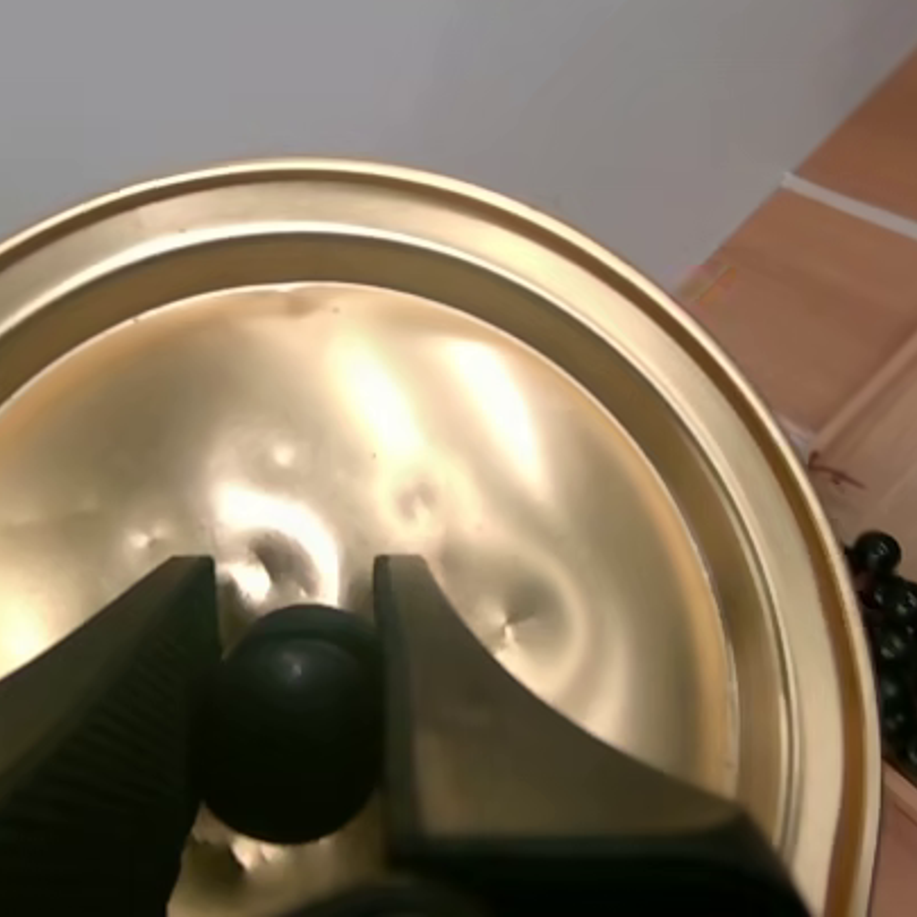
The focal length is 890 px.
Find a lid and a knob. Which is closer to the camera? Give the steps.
Lid: at (555, 512), depth ≈ 14.2 cm
Knob: at (295, 725), depth ≈ 11.1 cm
Comparison: 11.1 < 14.2
Closer: knob
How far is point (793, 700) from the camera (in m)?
0.128
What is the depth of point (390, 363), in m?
0.146
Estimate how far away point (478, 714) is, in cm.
7.5
